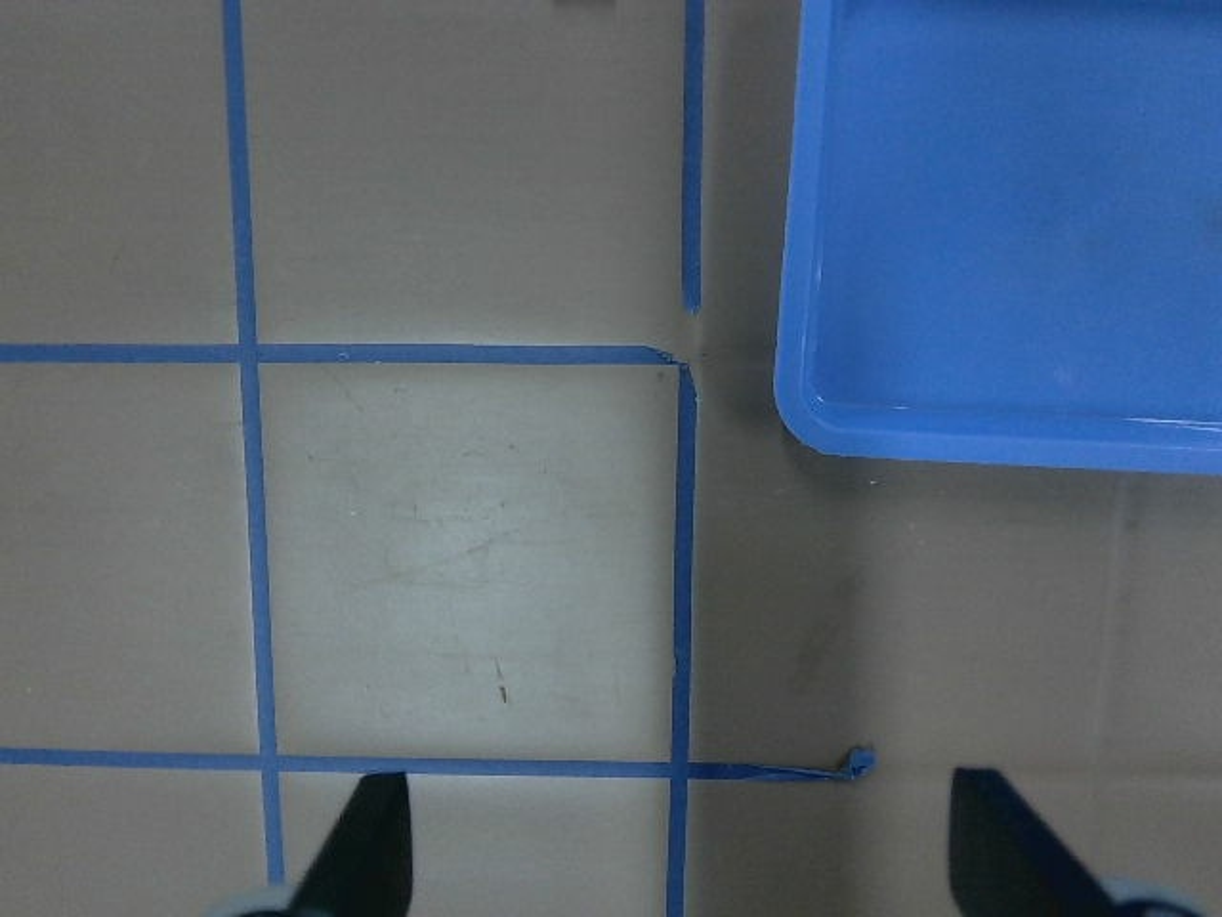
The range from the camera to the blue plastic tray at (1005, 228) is 18.3 in.
